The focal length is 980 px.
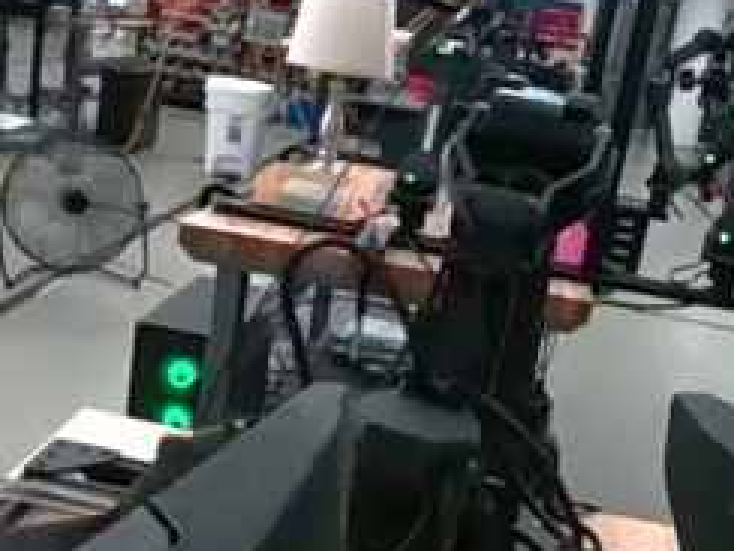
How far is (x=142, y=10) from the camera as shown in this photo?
19.400 feet

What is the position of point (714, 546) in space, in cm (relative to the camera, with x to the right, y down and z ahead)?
(3.4, 2.6, 9.2)

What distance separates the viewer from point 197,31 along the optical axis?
5866mm

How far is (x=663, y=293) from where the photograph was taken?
194.0 cm

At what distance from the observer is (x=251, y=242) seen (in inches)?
75.83

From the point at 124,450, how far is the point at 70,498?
103 millimetres

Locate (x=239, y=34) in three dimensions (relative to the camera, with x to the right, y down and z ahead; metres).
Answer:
(-0.740, -1.420, 5.815)

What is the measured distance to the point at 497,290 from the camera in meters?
0.535

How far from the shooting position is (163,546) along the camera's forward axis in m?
0.070

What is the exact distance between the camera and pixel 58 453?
906mm

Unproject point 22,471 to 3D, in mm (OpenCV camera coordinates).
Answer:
(-296, 170, 867)

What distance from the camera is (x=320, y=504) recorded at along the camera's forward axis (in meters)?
0.085

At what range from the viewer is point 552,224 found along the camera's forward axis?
56.4 cm
